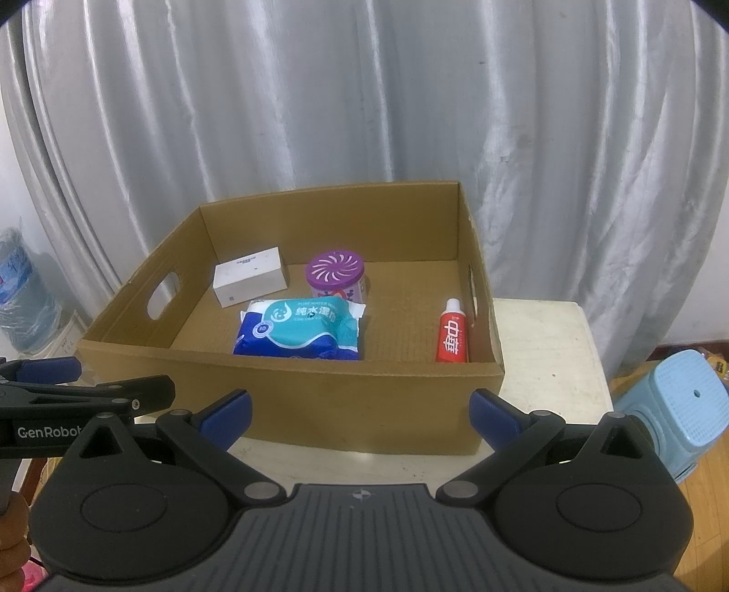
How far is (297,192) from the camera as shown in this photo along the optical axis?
41.6 centimetres

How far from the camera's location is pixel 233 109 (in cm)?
47.8

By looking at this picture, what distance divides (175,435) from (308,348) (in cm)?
20.7

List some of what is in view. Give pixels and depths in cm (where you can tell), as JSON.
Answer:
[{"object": "light blue plastic stool", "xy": [679, 410]}, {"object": "pale worktop", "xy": [547, 355], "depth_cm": 31.7}]

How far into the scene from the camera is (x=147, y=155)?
518 millimetres

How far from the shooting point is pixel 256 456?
0.279 metres

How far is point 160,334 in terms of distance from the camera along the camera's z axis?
380mm

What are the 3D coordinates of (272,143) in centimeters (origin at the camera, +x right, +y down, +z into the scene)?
(-15.2, -27.8, 50.9)

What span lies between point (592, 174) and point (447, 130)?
250mm

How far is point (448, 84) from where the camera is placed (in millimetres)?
406

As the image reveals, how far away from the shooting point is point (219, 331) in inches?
15.90

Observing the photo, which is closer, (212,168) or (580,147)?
(580,147)

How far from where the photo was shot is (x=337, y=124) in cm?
47.3

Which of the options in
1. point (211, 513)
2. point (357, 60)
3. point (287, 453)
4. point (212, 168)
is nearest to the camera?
point (211, 513)

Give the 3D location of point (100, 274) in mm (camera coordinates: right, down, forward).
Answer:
(-694, -98, 711)

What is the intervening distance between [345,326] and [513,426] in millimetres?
234

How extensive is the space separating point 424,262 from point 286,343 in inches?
9.36

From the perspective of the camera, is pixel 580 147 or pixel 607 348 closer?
pixel 580 147
